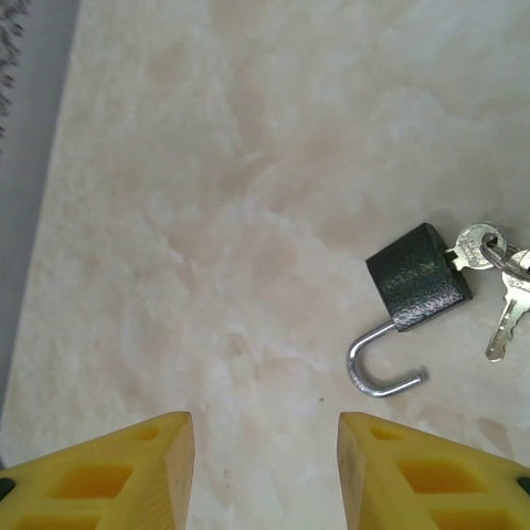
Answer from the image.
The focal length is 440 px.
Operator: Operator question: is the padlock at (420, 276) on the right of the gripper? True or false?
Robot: true
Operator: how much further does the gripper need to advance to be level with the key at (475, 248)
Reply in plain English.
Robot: Along where the gripper points, the separation between its tips and the key at (475, 248) is 72 mm.
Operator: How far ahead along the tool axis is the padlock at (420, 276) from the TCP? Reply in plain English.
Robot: Projected onto the approach axis, the distance from the fingertips to the padlock at (420, 276) comes to 71 mm.
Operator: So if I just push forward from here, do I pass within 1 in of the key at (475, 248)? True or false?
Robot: false
